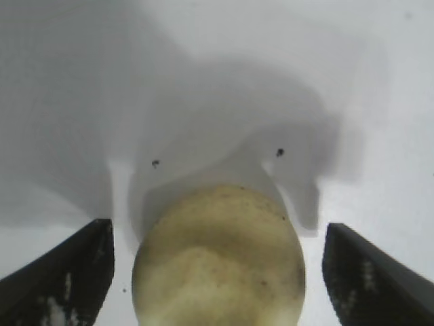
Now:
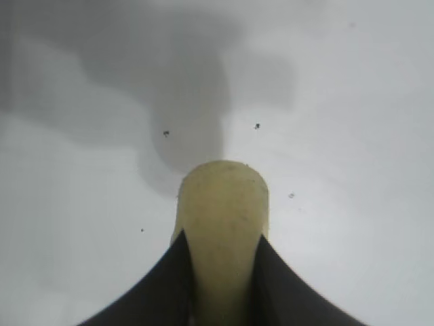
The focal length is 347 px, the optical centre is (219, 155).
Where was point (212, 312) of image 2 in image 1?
out of view
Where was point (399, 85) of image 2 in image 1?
out of view
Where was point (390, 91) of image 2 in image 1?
out of view
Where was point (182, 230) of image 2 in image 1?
on the gripper
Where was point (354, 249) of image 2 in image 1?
out of view
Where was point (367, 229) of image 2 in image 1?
out of view
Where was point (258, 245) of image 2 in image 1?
on the gripper
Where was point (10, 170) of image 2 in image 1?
out of view
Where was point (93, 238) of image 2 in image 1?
hidden
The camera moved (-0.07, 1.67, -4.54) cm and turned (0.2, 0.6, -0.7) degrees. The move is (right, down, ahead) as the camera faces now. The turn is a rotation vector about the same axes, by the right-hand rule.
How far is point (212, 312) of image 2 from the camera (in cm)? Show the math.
Same point in image 1: out of view, so can't triangulate
Estimated depth ≈ 9.1 cm
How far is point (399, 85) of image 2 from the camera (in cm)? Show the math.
Same point in image 1: out of view, so can't triangulate
Estimated depth ≈ 18.3 cm
